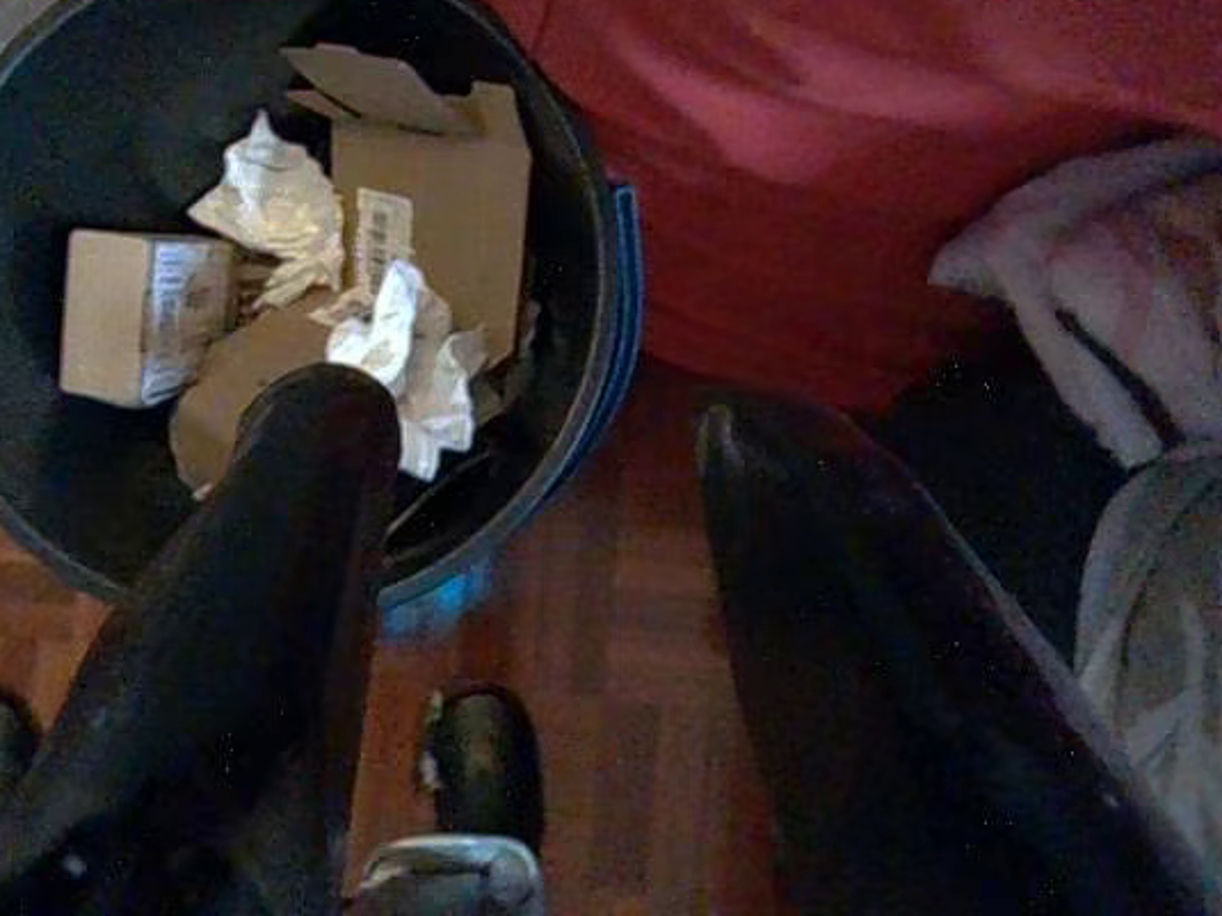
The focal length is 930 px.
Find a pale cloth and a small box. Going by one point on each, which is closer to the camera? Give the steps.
Pale cloth: at (1122, 391), depth ≈ 37.1 cm
Small box: at (138, 311), depth ≈ 45.8 cm
Comparison: 37.1 < 45.8
Closer to the camera: pale cloth
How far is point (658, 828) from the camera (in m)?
0.614
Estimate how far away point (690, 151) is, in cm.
36.8
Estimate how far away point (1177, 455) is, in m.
0.369
